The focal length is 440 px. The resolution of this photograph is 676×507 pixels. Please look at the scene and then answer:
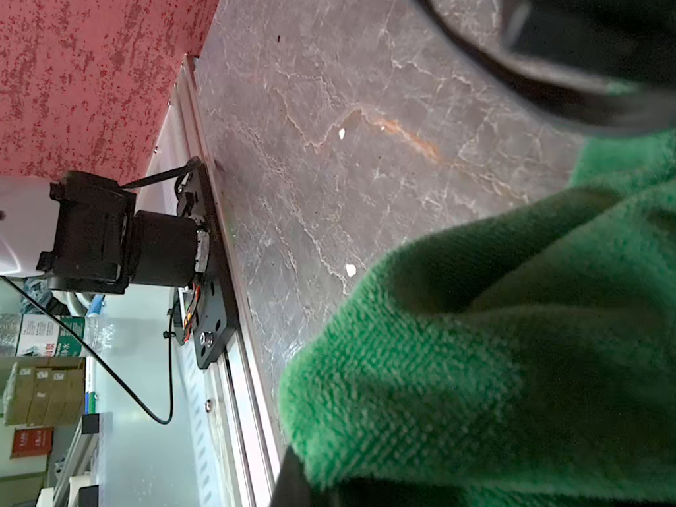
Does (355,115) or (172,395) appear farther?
(172,395)

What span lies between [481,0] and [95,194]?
0.991 feet

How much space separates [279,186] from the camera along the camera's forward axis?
329 mm

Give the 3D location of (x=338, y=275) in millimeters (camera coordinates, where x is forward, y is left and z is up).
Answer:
(259, 0, -11)

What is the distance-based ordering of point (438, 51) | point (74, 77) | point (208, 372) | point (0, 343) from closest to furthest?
point (438, 51) → point (208, 372) → point (74, 77) → point (0, 343)

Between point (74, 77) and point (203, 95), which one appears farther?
point (74, 77)

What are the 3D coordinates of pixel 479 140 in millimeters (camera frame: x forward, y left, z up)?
(188, -60, 46)

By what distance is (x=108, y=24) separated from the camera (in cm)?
53.7

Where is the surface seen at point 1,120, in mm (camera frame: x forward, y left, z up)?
(576, 458, 169)

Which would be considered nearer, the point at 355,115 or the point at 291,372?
the point at 291,372

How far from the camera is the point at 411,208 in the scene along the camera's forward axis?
0.216 m

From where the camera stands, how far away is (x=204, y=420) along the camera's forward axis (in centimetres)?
38.4

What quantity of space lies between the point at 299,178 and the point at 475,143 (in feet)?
0.473

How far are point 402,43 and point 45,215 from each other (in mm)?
264

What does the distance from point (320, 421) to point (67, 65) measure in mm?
642

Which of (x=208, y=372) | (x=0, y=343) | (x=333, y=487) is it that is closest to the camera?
(x=333, y=487)

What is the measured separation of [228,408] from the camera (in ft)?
1.172

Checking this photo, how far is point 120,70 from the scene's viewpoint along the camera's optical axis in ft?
1.914

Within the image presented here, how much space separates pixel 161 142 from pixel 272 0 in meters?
0.342

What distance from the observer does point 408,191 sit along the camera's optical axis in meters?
0.220

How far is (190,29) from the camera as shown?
57.5cm

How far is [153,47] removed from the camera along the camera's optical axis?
575 millimetres

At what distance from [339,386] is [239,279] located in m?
0.292
